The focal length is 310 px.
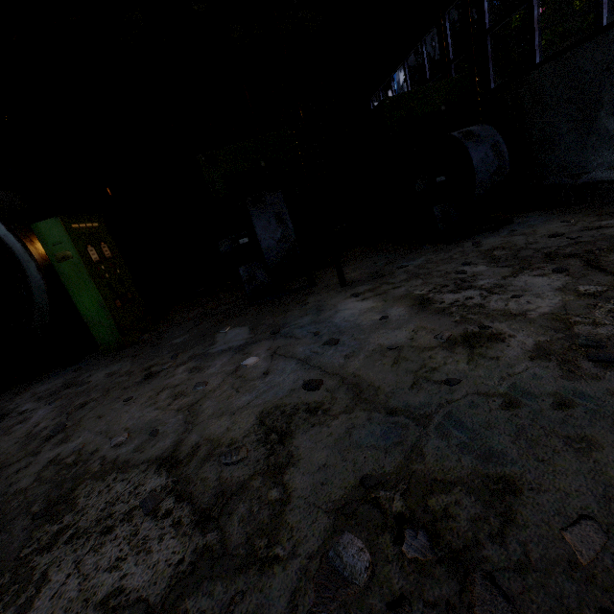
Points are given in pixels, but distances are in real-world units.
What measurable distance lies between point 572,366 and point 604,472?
86 cm

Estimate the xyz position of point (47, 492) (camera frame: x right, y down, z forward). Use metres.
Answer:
(-2.09, 1.50, 2.47)

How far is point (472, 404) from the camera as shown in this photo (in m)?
2.04

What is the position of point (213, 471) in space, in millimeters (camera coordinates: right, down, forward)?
(-658, 1157, 2158)

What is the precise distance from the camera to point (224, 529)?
172 cm

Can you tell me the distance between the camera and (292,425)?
2.37 m

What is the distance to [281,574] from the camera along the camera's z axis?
143cm

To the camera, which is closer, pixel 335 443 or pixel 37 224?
pixel 335 443

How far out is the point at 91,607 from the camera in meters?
1.53

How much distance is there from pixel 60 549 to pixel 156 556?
2.51 ft

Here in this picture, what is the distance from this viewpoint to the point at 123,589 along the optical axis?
1.57 metres

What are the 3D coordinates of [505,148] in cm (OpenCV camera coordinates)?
(349, -279, 540)

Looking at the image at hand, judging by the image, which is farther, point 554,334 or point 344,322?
point 344,322

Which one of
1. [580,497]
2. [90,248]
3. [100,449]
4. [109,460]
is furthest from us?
[90,248]

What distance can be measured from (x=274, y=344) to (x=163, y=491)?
6.65 ft

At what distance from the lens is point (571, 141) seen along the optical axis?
582 centimetres

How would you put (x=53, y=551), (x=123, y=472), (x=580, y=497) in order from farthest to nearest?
(x=123, y=472)
(x=53, y=551)
(x=580, y=497)

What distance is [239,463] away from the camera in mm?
2154

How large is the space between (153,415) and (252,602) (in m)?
2.20

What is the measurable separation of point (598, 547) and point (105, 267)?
272 inches

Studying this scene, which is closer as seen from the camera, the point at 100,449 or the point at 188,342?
the point at 100,449

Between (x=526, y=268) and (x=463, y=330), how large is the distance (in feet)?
5.50

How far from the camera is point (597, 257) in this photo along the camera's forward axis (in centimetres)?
353
